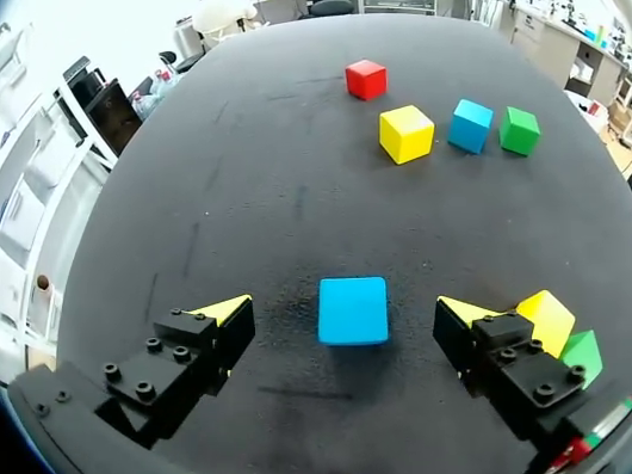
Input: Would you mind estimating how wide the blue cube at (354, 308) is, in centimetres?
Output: Approximately 3.1 centimetres.
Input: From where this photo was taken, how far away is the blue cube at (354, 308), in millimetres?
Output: Maybe 105 millimetres.
